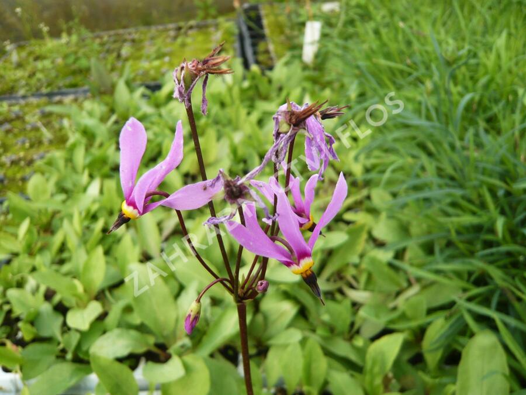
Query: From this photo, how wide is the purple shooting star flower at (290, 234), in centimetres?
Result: Around 2.5 cm across.
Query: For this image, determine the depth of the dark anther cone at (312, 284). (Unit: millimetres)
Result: 166 mm from the camera.
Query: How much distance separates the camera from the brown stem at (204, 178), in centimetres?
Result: Roughly 16.9 cm from the viewpoint.
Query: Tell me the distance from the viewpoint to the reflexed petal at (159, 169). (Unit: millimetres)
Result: 158 mm.
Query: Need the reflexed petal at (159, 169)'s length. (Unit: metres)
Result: Roughly 0.021 m at its longest.
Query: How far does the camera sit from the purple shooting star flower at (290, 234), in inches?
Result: 6.3 in, roughly.
